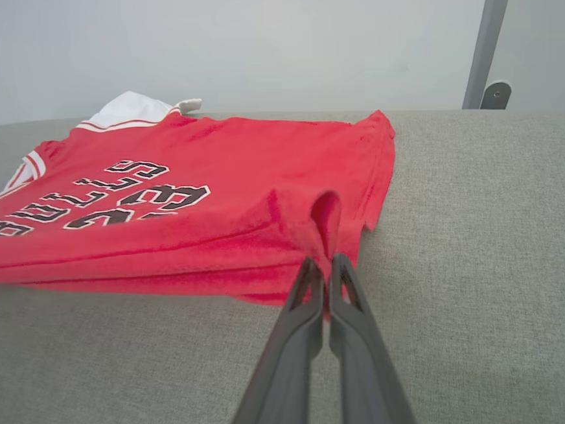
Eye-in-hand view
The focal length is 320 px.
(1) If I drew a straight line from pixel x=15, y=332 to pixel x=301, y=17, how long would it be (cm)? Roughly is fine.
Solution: I get 51 cm.
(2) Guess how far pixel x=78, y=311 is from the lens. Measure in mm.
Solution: Roughly 271 mm from the viewpoint.
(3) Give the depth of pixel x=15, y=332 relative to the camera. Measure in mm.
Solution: Depth: 275 mm.
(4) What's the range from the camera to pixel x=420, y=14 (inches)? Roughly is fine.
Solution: Looks like 17 in.
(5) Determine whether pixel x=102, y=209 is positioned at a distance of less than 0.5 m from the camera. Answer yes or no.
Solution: Yes
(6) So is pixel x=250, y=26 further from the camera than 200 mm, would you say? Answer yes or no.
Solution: Yes
